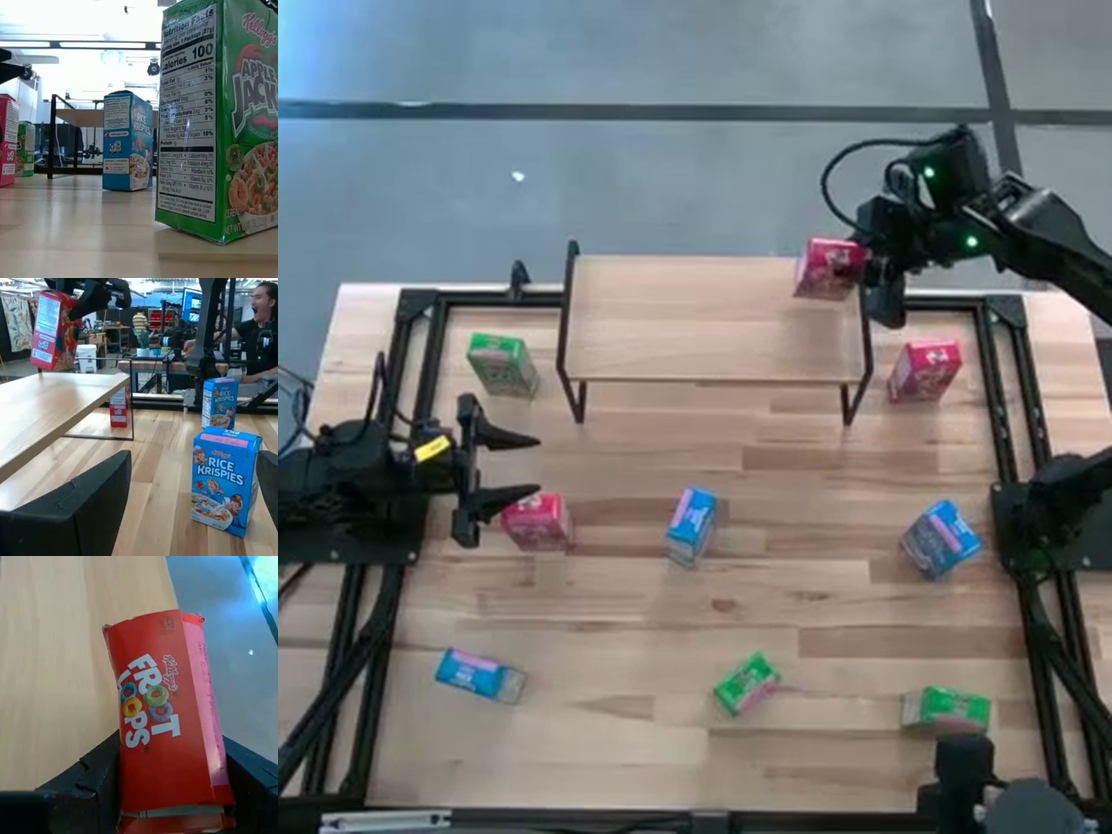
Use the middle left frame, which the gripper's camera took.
Side to side, the width of the blue box @ (x=226, y=480) is about 7.2 cm.
The blue box @ (x=226, y=480) is at a depth of 29.2 cm.
